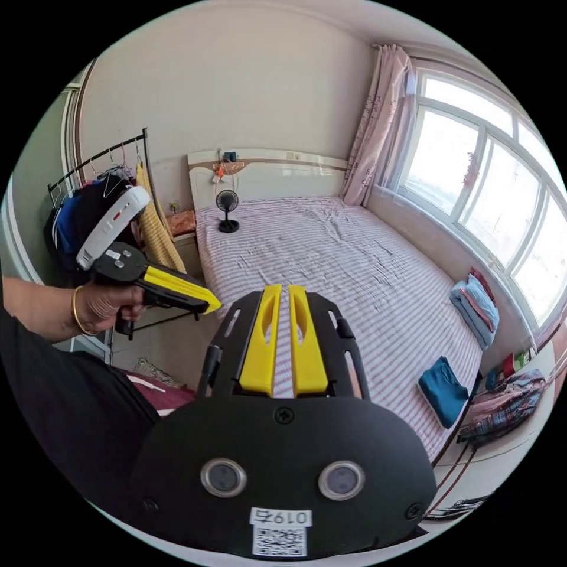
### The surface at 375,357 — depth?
28.7 in

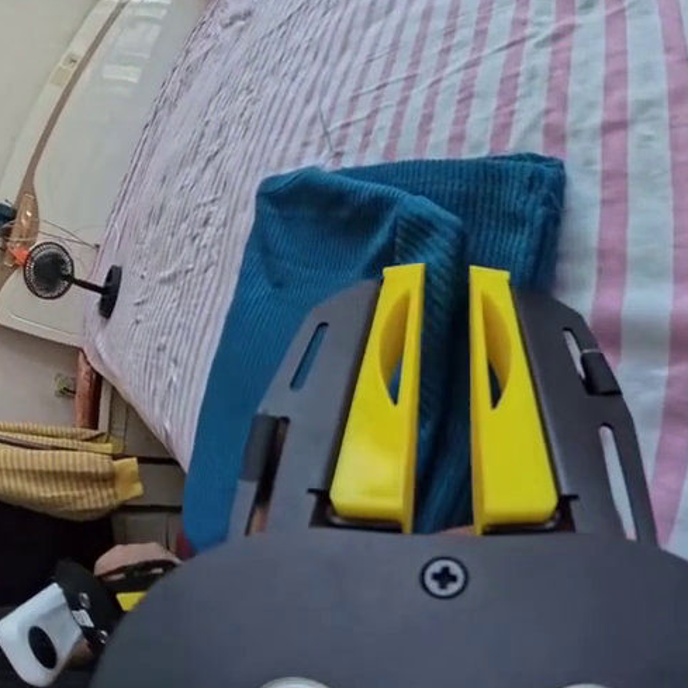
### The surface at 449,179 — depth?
8.4 in

